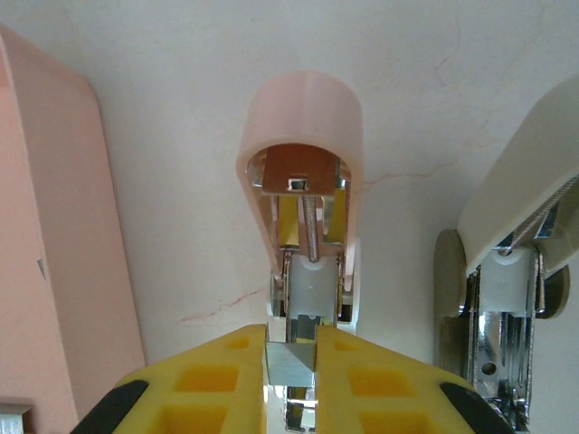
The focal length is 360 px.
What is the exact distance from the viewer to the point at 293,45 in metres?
0.120

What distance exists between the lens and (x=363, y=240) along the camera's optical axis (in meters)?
0.121

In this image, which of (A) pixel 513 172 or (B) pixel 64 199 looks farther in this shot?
(B) pixel 64 199

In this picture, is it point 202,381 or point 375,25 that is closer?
point 202,381

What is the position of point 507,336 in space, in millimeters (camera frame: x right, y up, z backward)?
(61, -33, -98)

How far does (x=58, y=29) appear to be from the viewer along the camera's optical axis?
0.133 m

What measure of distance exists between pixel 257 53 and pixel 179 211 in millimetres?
62

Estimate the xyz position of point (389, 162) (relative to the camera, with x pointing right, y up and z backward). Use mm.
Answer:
(34, 18, -118)

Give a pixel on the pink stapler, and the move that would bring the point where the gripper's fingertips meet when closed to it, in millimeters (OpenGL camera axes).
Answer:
(300,117), offset (1, 49, 38)

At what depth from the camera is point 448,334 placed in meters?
0.108

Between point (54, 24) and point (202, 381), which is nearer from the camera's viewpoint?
point (202, 381)

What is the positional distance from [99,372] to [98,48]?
0.113 m

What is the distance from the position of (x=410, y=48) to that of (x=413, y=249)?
6.6 cm

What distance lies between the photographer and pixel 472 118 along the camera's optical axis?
4.46 inches

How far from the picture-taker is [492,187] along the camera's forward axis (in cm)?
7.8

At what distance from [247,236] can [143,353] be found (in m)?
0.062

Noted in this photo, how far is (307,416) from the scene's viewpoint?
0.107 meters

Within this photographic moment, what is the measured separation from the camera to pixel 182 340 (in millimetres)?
133
